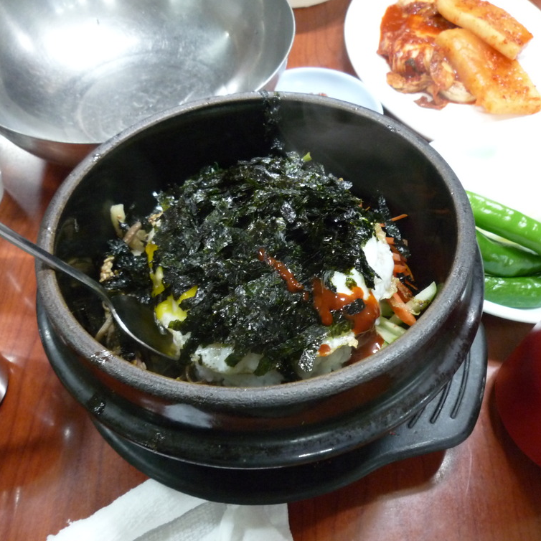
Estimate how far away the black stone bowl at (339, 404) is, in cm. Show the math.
Edge pixels: (37, 297), (483, 297)
Actual size ~ 20.4 cm
Apparent size = 483 - 37 = 446 px
Focal length ~ 530 px
Distance from the camera = focal length * actual size / apparent size = 530 * 20.4 / 446 = 24.2 cm
